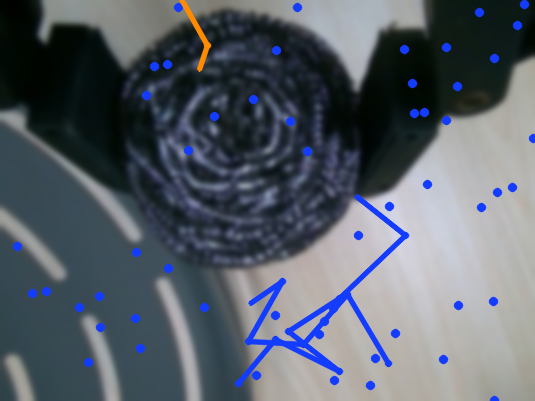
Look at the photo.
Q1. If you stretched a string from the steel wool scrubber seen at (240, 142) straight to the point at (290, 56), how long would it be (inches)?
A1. 0.7

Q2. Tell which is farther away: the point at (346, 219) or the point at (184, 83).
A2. point at (346, 219)

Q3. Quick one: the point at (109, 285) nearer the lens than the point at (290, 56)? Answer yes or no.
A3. no

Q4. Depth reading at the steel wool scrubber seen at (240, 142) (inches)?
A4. 2.5

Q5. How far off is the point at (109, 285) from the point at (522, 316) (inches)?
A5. 9.0

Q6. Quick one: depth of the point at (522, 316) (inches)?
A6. 7.9

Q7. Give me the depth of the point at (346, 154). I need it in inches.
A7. 2.7

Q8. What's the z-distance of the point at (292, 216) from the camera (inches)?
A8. 2.7

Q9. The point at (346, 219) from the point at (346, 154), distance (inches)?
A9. 4.8

